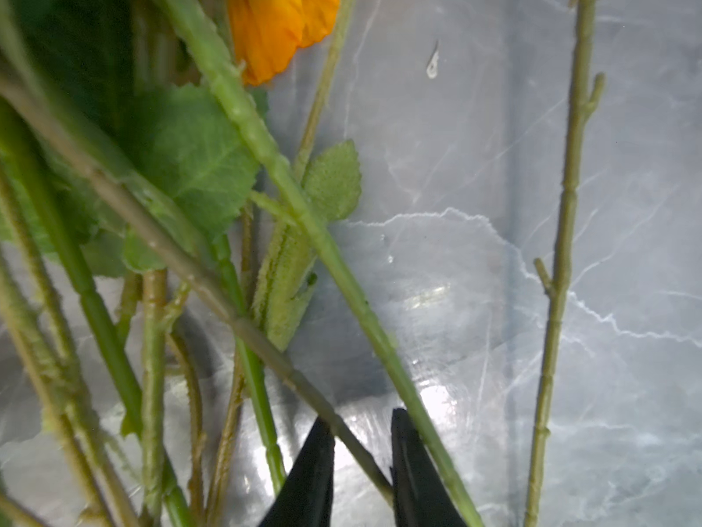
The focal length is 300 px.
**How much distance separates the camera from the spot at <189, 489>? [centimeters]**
10.2 centimeters

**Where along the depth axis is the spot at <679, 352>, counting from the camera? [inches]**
4.3 inches

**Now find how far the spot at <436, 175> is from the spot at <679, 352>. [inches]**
4.6 inches

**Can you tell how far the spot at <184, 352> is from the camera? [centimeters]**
9.8 centimeters

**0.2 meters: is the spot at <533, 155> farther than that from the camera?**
No

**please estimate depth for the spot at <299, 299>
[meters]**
0.091 meters

